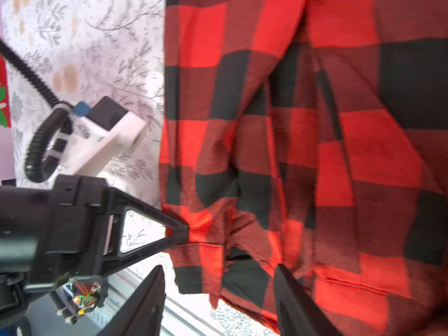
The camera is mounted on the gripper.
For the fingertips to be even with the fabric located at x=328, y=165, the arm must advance 5 cm.
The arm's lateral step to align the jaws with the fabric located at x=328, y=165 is 7 cm to the right.
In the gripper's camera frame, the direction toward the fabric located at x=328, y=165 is up.
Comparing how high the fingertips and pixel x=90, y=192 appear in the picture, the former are lower.
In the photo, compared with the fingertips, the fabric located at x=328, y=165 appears higher.
